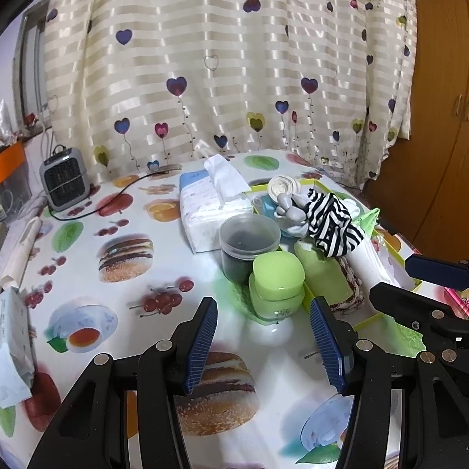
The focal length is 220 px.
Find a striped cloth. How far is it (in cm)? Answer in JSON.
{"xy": [332, 231], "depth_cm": 24.8}
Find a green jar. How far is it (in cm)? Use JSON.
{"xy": [277, 276], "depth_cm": 20.3}
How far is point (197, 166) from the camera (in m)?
0.521
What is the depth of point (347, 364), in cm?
6.8
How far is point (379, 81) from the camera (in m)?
0.646
